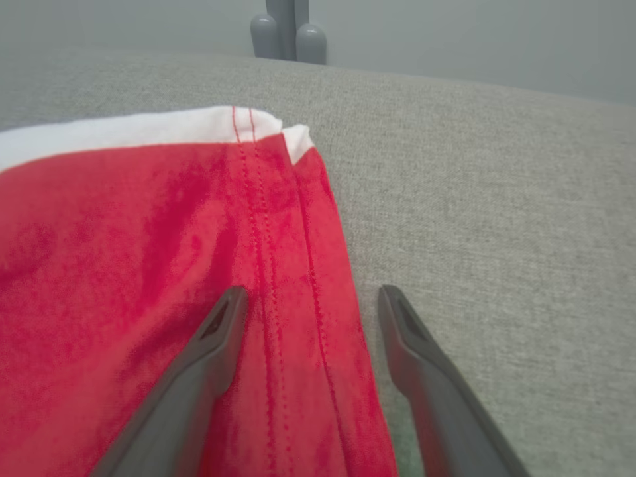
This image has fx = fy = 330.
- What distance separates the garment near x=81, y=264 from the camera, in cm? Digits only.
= 10.1
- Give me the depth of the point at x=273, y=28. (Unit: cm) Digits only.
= 45.5
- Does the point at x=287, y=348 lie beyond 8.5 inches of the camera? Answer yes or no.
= No
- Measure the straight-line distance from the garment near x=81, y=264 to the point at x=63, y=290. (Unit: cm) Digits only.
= 1.0
